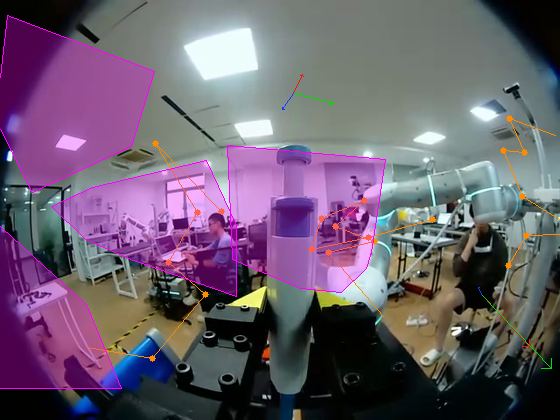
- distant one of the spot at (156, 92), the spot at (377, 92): the spot at (377, 92)
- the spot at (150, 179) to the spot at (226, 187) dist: 2.73 m
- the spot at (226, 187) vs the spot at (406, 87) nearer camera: the spot at (406, 87)
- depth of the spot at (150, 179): 4.68 m
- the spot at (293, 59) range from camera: 1.32 m
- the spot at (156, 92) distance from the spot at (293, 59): 1.54 m
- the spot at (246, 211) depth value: 5.27 m
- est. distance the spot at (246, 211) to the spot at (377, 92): 4.44 m
